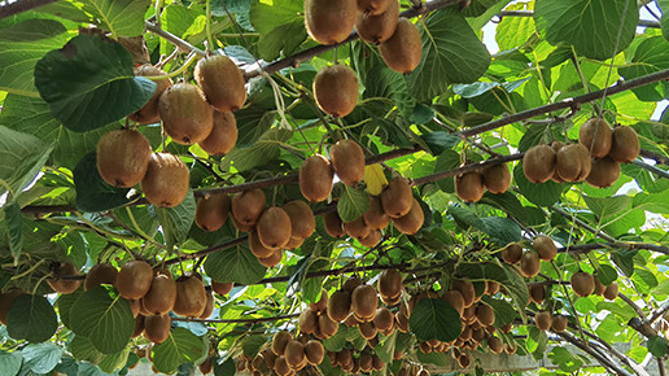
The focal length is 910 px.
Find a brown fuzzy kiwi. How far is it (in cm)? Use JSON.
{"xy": [331, 11], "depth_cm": 81.7}
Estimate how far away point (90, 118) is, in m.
0.880
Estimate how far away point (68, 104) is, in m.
0.874
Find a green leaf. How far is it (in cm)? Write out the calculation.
Pixel: (91, 83)
Edges: (35, 75), (153, 92)
Span in the image = √((153 − 35)² + (92 − 75)²) = 119 px
Physical span ≈ 11.3 cm
Depth = focal length × physical span ÷ span in the image = 910 × 11.3 ÷ 119 = 86.4 cm
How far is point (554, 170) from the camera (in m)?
1.207
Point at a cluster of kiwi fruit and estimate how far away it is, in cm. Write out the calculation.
Pixel: (179, 125)
Edges: (117, 187), (237, 68)
Span in the image = √((237 − 117)² + (187 − 68)²) = 169 px
Physical span ≈ 17.1 cm
Depth = focal length × physical span ÷ span in the image = 910 × 17.1 ÷ 169 = 92.1 cm
